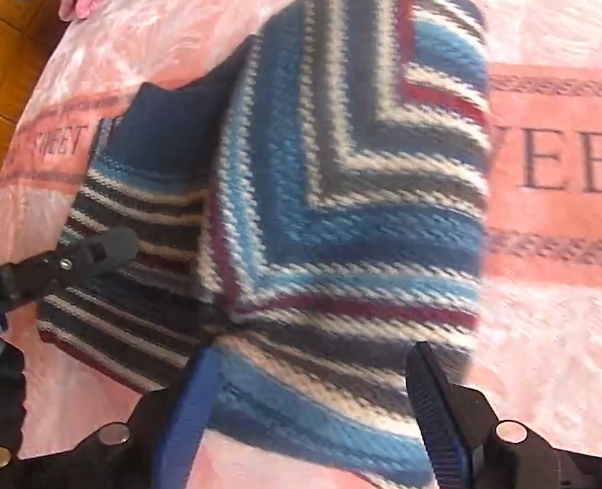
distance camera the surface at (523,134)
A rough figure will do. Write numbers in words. Twenty-three centimetres.
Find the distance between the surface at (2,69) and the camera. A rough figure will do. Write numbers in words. One hundred thirty-nine centimetres.
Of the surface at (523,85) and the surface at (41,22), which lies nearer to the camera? The surface at (523,85).
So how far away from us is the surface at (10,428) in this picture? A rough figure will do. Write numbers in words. Twenty centimetres.
